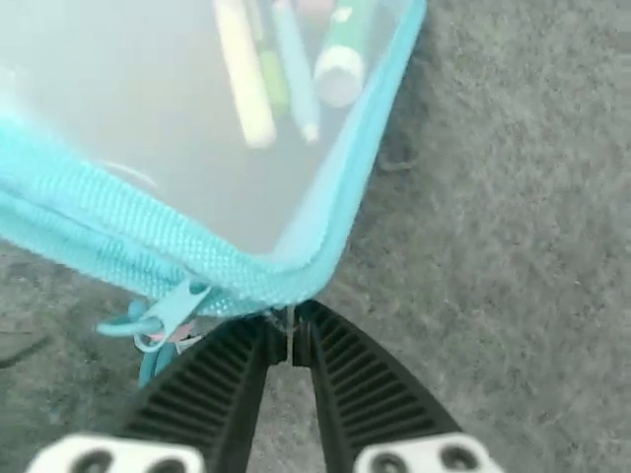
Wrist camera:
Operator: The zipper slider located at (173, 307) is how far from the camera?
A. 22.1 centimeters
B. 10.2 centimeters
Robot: B
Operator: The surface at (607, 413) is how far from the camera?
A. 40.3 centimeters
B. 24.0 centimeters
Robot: B
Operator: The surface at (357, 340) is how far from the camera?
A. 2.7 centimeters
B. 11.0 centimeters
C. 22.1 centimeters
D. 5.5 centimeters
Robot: B
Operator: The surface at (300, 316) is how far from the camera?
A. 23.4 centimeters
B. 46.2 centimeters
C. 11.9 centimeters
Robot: C
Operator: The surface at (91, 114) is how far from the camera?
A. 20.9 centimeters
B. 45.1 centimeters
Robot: A
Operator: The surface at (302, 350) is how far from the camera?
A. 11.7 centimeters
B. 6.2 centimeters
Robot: A
